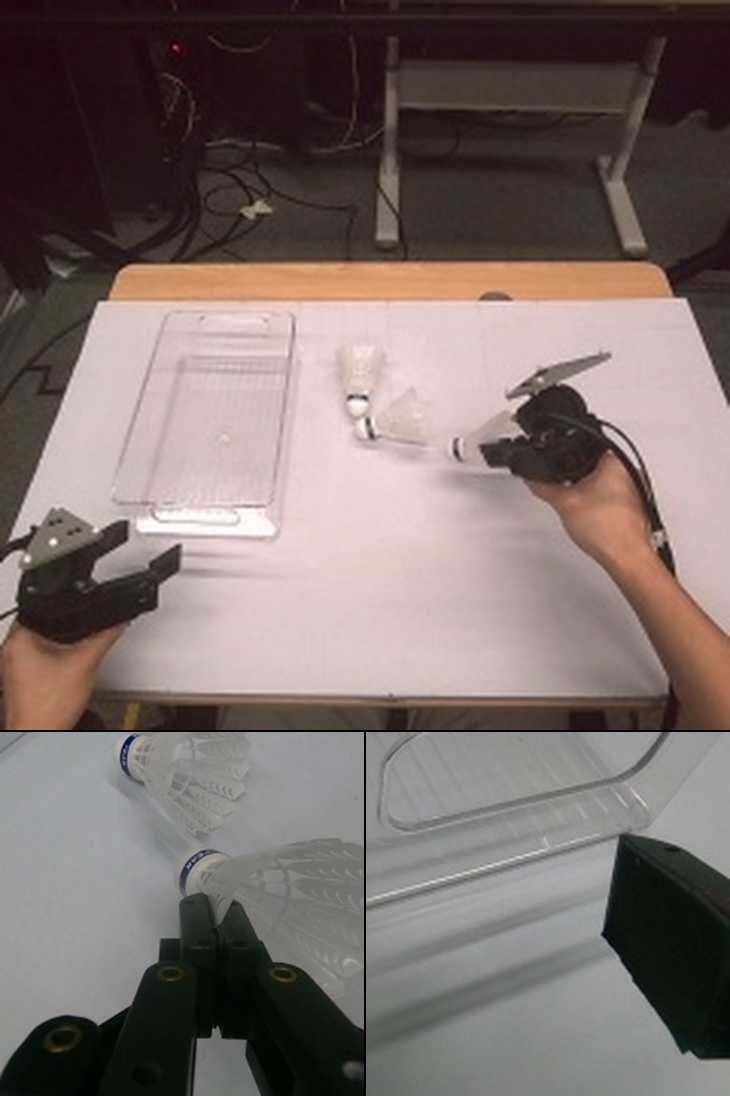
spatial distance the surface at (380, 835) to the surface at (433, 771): 7.1 centimeters
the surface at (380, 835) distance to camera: 12.1 centimeters
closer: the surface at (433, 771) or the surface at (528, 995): the surface at (528, 995)
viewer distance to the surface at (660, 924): 9.7 centimeters
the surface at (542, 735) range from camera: 21.7 centimeters
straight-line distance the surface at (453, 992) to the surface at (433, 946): 1.6 centimeters
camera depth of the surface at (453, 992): 14.4 centimeters
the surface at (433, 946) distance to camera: 14.9 centimeters
